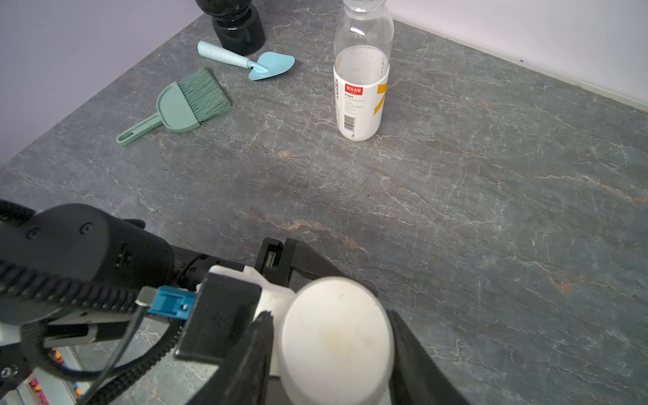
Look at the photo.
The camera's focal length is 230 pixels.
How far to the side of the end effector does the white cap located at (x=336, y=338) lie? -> right: 0.3 centimetres
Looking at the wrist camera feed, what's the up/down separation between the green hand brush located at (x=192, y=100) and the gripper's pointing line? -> up: 5.1 centimetres
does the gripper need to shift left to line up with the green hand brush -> yep
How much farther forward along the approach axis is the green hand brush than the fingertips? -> approximately 37.3 centimetres
